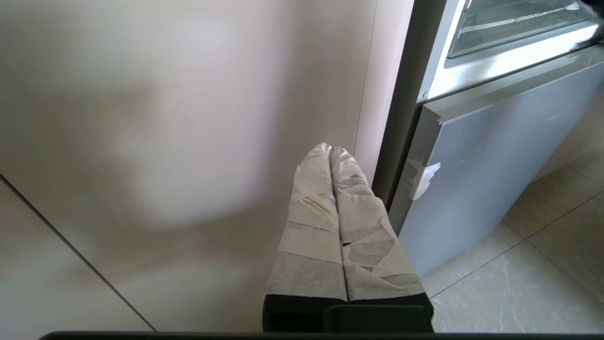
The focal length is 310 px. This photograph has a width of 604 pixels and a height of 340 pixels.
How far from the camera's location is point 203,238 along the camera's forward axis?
524mm

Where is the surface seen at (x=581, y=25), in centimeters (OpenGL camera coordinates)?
(60.2, 30.6, -67.2)

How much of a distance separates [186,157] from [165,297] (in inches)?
13.26

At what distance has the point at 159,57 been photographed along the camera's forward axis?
1.035 ft

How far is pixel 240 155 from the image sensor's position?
44.8 cm

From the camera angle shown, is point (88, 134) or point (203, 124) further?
point (203, 124)

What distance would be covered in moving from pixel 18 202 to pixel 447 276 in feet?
3.995

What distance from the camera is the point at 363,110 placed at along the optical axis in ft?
1.687

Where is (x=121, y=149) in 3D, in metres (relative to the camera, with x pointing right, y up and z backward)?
(-0.206, 0.022, -0.359)

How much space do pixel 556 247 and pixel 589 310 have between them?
0.234m

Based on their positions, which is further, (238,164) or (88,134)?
(238,164)

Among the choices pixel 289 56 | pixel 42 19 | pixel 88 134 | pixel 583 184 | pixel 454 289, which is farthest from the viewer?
pixel 583 184

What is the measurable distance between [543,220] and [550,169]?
0.217 meters

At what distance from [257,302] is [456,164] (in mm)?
574

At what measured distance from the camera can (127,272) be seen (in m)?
0.497

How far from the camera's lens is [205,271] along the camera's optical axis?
59.6 centimetres

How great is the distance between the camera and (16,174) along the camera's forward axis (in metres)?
0.323

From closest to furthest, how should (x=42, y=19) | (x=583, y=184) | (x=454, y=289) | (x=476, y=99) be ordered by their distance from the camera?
(x=42, y=19), (x=476, y=99), (x=454, y=289), (x=583, y=184)

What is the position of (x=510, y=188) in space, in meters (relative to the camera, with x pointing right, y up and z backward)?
(0.620, -0.057, -0.914)

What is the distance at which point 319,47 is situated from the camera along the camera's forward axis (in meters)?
0.397

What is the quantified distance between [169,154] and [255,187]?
15.4 centimetres

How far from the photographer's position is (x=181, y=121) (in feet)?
1.223

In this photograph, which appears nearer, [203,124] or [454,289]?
[203,124]
